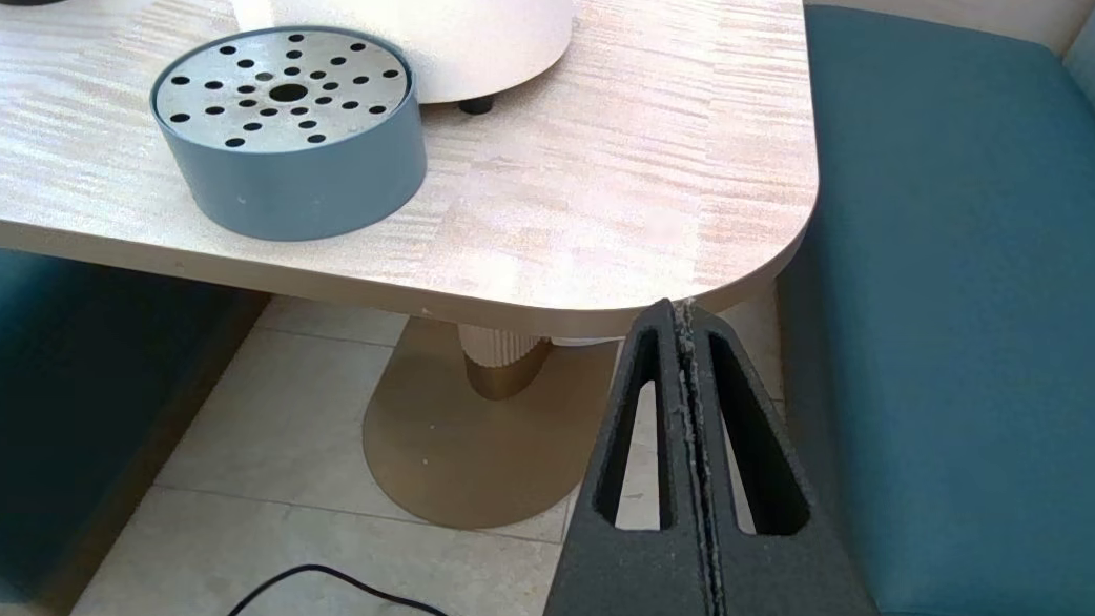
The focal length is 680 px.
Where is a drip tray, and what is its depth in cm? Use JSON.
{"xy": [289, 130], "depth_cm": 30.5}
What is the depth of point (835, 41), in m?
1.235
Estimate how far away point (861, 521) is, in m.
0.630
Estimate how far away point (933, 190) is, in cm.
94.4
